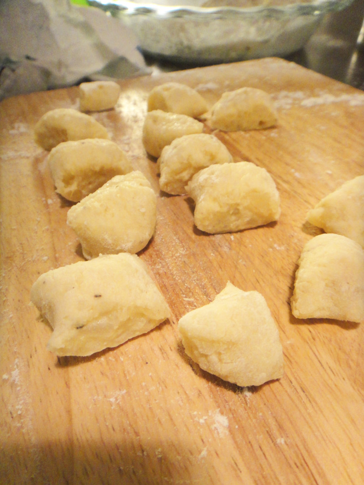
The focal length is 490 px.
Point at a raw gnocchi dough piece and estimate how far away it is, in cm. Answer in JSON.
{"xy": [98, 303], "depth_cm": 11.0}
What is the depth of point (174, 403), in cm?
10.6
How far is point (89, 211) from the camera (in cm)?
12.9
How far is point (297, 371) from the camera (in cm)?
11.1
